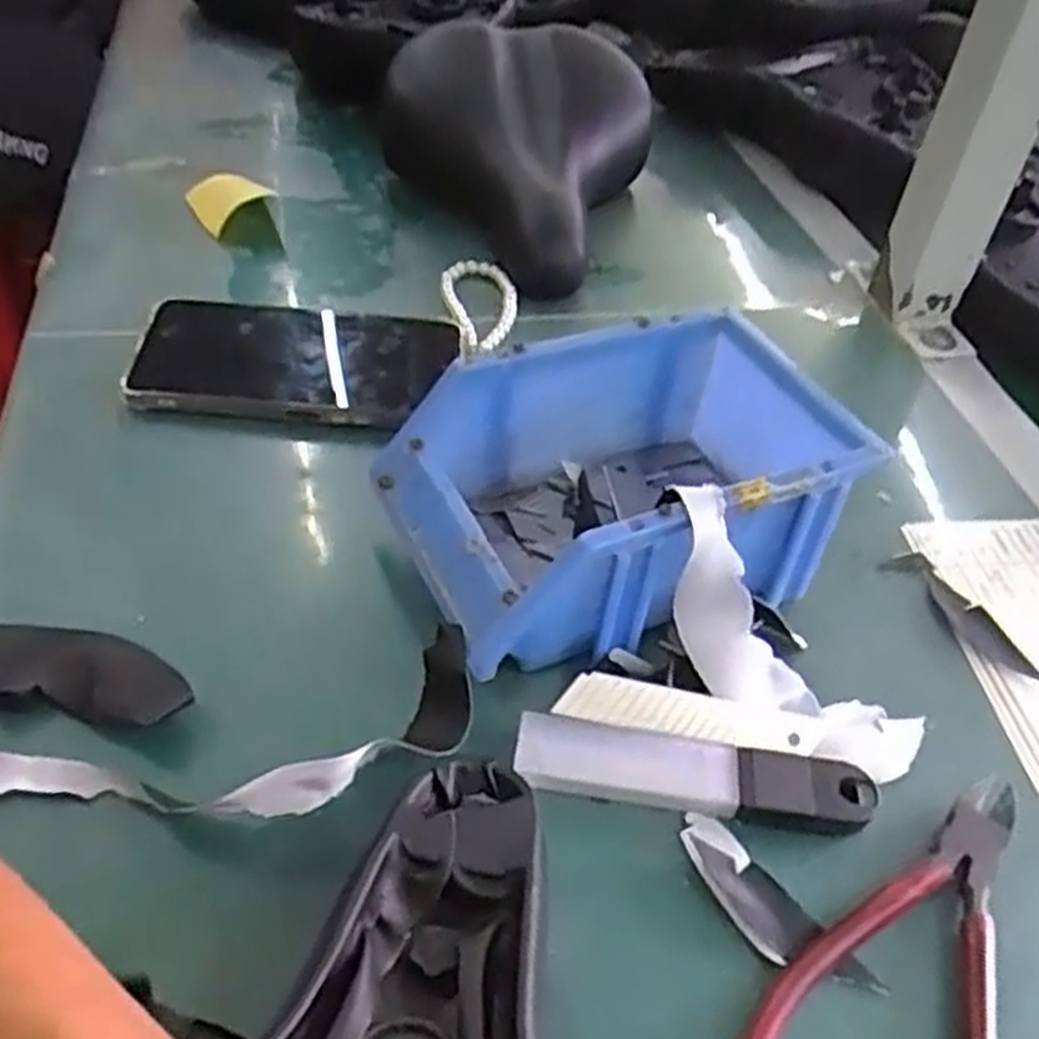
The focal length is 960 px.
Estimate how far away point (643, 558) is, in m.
0.375
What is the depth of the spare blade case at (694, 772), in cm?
34.6
